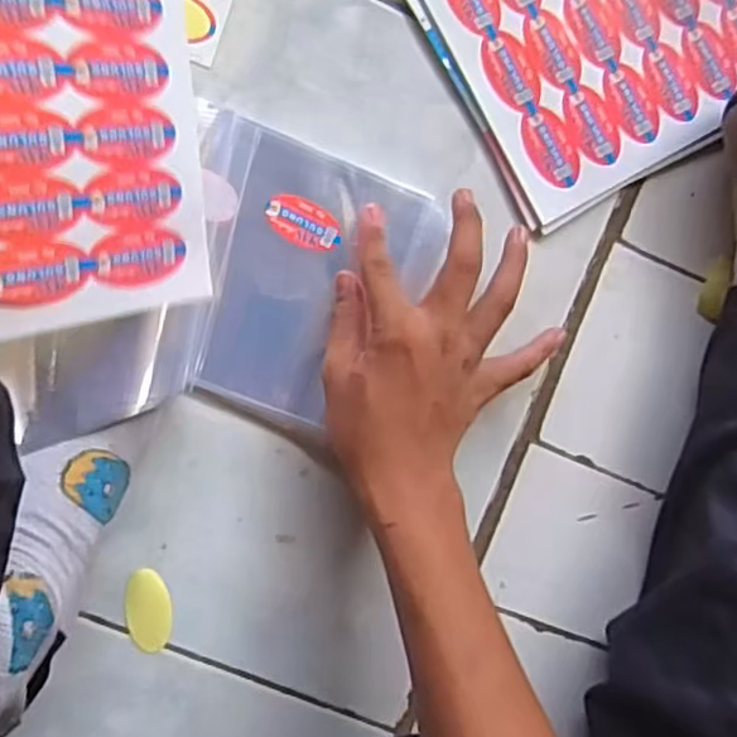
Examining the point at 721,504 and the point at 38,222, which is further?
the point at 721,504

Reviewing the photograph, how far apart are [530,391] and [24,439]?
0.29 metres

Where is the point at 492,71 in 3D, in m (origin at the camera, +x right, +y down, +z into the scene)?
(0.076, -0.182, 0.455)

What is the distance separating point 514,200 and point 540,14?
0.381 ft

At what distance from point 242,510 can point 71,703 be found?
0.453 feet

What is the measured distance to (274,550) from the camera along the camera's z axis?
469 millimetres

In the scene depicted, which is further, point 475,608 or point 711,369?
point 711,369

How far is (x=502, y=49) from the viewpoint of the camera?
0.45m

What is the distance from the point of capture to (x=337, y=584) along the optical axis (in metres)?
0.47

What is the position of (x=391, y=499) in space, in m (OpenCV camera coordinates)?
(0.011, 0.064, 0.394)

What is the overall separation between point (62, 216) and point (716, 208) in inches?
15.35

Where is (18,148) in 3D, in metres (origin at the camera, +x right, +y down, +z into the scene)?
(-0.154, -0.097, 0.328)

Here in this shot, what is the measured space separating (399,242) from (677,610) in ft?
0.84

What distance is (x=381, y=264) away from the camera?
1.400 ft

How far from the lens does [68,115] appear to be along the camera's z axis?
34.0 cm

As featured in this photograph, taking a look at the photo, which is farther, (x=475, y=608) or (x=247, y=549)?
(x=247, y=549)

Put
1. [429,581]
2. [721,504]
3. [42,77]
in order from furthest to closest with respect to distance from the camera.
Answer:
[721,504], [429,581], [42,77]

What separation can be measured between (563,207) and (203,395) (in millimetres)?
245

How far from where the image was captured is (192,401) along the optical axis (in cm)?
44.5

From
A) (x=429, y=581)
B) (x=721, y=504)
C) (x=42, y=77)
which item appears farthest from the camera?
(x=721, y=504)

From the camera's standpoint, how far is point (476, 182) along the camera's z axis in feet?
1.52

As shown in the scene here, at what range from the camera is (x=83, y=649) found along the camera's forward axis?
0.45 metres

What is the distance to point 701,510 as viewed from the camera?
17.61 inches
